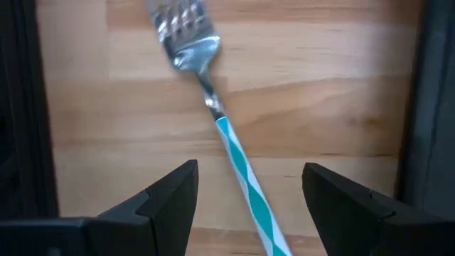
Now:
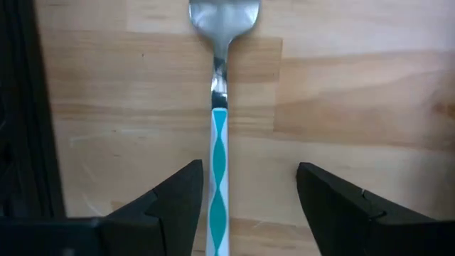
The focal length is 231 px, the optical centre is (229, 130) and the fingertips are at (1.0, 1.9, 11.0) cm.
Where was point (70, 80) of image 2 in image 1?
[68, 120]
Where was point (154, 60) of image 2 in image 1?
[138, 99]
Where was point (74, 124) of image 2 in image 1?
[71, 156]
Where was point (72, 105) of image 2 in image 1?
[70, 139]
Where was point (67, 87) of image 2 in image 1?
[66, 124]
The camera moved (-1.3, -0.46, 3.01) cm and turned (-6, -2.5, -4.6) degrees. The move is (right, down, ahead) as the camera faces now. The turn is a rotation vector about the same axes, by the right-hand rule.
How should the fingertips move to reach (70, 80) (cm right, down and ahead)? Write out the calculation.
Same point in image 1: (68, 120)
Lens distortion: small
Corrected for the turn = (68, 120) rotated by (6, 2.5, 4.6) degrees = (83, 84)
Shift in x = 83 - 70 = 13 px
Pixels from centre = 83 - 229 = -146 px
Depth = (focal length × move right - pixels from centre × move ahead) / shift = (231 × (-1.3) - (-146) × 3.01) / 13 = (-300.3 - (-439.46)) / 13 = 139.16 / 13 = 10.7 cm
Right of the camera = (x - centre x) × depth / focal length = (70 - 229) × 10.7 / 231 = -7.4 cm
Down from the camera = (y - centre y) × depth / focal length = (80 - 130) × 10.7 / 231 = -2.3 cm
From the fingertips = (right, down, depth) - fingertips = (-7.4, -2.3, 10.7) - (1.0, 1.9, 11.0) = (-8.4, -4.2, -0.3) cm
Between the fingers? no
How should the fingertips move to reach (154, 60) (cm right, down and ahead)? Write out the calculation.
Same point in image 1: (138, 99)
Lens distortion: small
Corrected for the turn = (138, 99) rotated by (6, 2.5, 4.6) degrees = (151, 68)
Shift in y = 68 - 60 = 8 px, too small to triangulate
Depth by eye ≈ 9.2 cm
Right of the camera = (x - centre x) × depth / focal length = (154 - 229) × 9.2 / 231 = -3.0 cm
Down from the camera = (y - centre y) × depth / focal length = (60 - 130) × 9.2 / 231 = -2.8 cm
From the fingertips = (right, down, depth) - fingertips = (-3.0, -2.8, 9.2) - (1.0, 1.9, 11.0) = (-4.0, -4.7, -1.8) cm
Between the fingers? no
